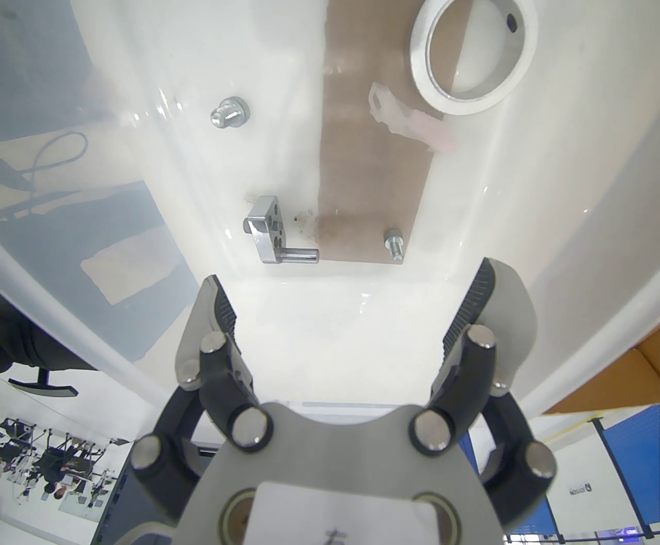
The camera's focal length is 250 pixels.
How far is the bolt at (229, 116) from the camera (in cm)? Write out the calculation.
Real size ≈ 1.4 cm
Edges: (228, 97), (231, 127)
Apparent size = √((231 - 228)² + (127 - 97)²) = 30 px
Distance = focal length · real size / apparent size = 250 · 1.4 / 30 = 11.7 cm
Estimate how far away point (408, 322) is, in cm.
23.7
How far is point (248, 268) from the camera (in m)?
0.190
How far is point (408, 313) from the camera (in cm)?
22.6
